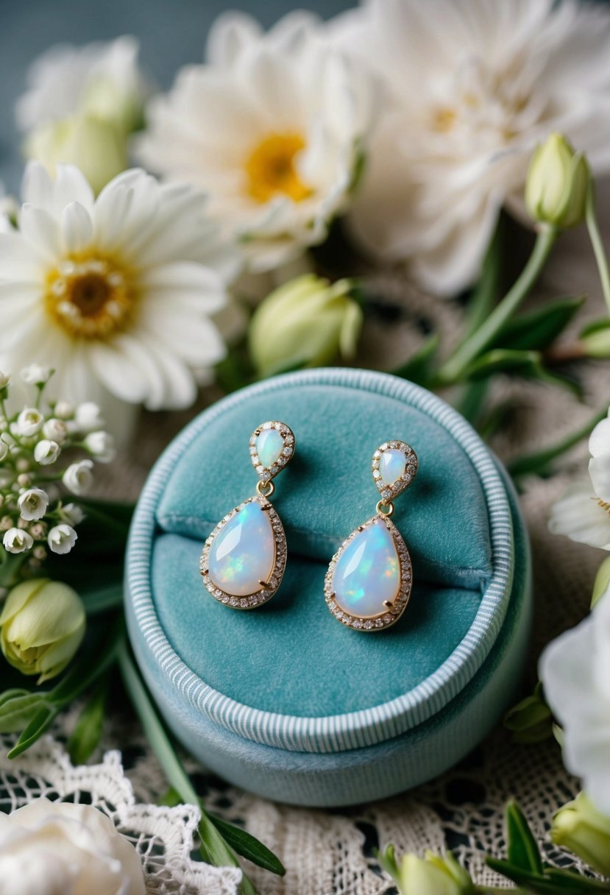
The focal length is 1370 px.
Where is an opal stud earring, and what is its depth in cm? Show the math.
Position in the image: (374, 552)
Edges: (357, 629), (399, 441)
Size in the image = √((399 - 357)² + (629 - 441)²) = 193 px
True size ≈ 2.6 cm
Depth = focal length × true size / size in the image = 1370 × 2.6 / 193 = 18.5 cm
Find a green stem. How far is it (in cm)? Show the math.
Position in the image: (498, 312)
Edges: (444, 384), (557, 230)
Size in the image = √((557 - 444)² + (384 - 230)²) = 191 px
True size ≈ 3.1 cm
Depth = focal length × true size / size in the image = 1370 × 3.1 / 191 = 22.2 cm
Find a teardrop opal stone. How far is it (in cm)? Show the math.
Position in the image: (243, 552)
Edges: (231, 593), (257, 502)
Size in the image = √((257 - 231)² + (593 - 502)²) = 95 px
True size ≈ 1.3 cm
Depth = focal length × true size / size in the image = 1370 × 1.3 / 95 = 18.7 cm
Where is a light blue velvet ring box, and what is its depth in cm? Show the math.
Position in the image: (291, 645)
Edges: (316, 802), (348, 372)
Size in the image = √((348 - 316)² + (802 - 372)²) = 431 px
True size ≈ 6.0 cm
Depth = focal length × true size / size in the image = 1370 × 6.0 / 431 = 19.1 cm
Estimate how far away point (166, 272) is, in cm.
21.5
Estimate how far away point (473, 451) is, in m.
0.20
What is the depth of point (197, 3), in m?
0.31
